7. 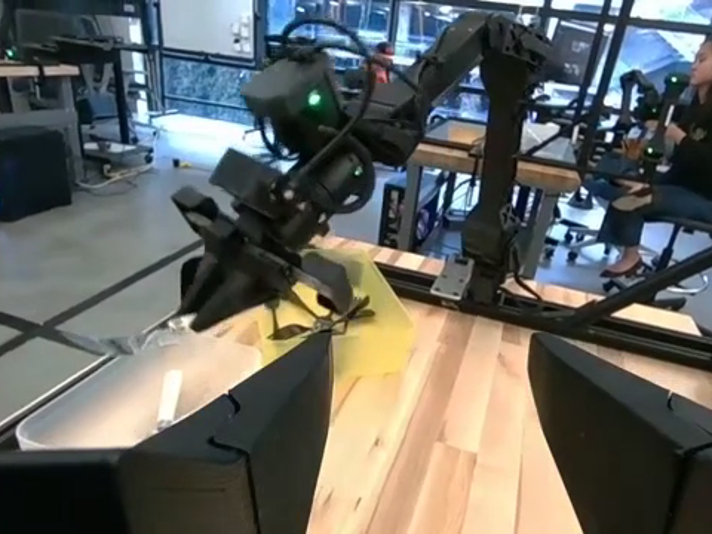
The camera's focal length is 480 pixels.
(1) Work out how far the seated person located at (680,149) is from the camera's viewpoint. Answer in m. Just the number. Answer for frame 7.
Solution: 2.13
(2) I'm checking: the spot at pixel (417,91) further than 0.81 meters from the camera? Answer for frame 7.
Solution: no
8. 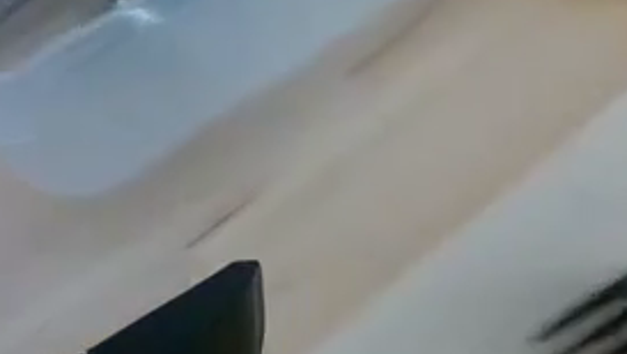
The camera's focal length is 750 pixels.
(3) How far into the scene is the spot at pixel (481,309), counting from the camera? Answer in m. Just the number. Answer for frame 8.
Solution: 0.18
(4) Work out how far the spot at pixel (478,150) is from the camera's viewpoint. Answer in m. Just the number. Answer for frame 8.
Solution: 0.20
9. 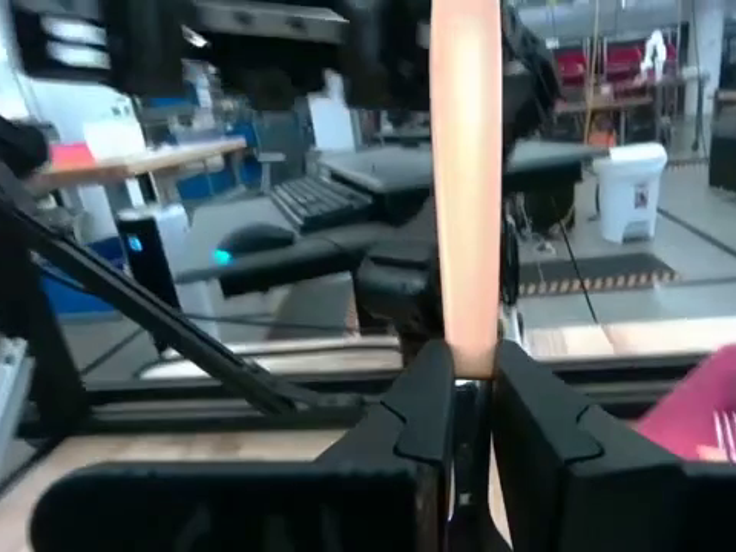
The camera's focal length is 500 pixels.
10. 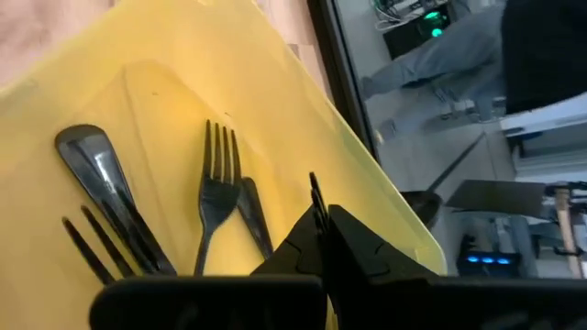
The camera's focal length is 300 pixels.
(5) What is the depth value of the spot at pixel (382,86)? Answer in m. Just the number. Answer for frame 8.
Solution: 0.20
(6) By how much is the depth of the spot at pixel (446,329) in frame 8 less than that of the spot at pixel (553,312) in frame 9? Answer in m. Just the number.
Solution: 2.32
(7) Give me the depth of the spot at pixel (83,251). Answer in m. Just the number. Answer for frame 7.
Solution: 2.65
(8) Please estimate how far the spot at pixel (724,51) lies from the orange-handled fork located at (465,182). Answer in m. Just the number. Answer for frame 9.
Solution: 5.73
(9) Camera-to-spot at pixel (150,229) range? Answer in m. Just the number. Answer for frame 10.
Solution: 0.14
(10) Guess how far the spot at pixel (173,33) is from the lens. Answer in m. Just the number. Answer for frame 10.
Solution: 0.16
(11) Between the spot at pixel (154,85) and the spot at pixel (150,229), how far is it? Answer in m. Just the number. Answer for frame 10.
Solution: 0.07
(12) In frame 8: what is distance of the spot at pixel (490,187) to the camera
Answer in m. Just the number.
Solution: 0.19
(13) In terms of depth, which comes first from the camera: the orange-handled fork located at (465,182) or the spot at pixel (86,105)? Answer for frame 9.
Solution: orange-handled fork located at (465,182)
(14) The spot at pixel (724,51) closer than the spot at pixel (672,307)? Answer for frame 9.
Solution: no
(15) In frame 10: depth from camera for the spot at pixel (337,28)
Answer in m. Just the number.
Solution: 0.26
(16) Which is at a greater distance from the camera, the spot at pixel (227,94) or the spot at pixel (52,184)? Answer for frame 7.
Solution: spot at pixel (227,94)
